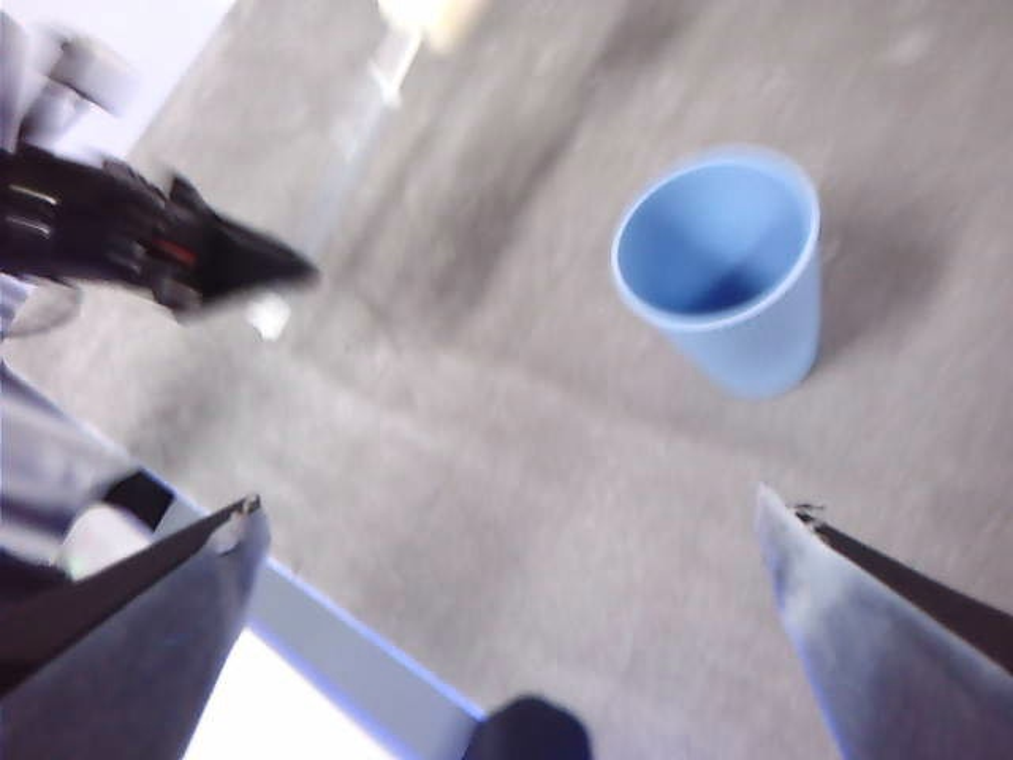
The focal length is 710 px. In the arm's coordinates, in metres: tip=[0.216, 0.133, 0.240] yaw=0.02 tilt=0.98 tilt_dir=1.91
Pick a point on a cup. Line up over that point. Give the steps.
Cup: pixel (724, 268)
Where the gripper would land: (733, 684)
Error right in the image ≈ 0.032 m
Error up in the image ≈ 0.181 m
Image right, in the arm's axes = (cos(yaw), sin(yaw)) = (cos(0.02), sin(0.02)) = (1.000, 0.020)
Image up, in the arm's axes = (-sin(yaw), cos(yaw)) = (-0.020, 1.000)
Move = error right · image right + error up · image up = 0.032 · (1.000, 0.020) + 0.181 · (-0.020, 1.000) = (0.028, 0.182) m
New position = tip + move = (0.216, 0.133) + (0.028, 0.182) = (0.244, 0.315) m
Length of the move = √(0.028² + 0.182²) = 0.184 m
Lined up to begin with (within 0.02 m)? 0.184 ≥ 0.02, so no
